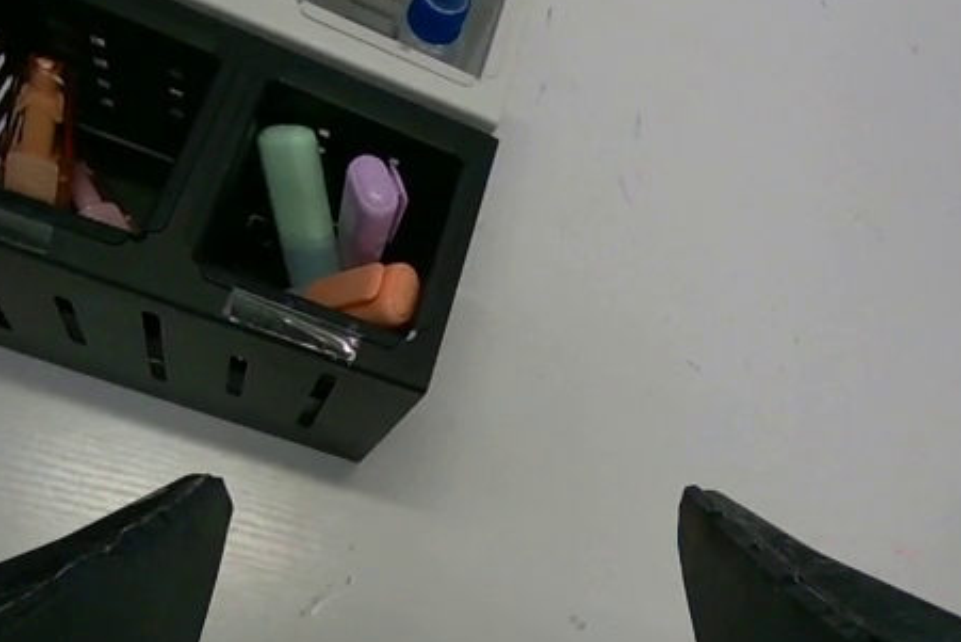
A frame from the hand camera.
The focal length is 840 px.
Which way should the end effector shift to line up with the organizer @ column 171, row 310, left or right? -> left
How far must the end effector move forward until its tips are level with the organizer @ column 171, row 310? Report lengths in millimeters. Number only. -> 109
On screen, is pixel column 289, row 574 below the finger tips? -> yes
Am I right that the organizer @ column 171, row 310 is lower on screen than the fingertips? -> no
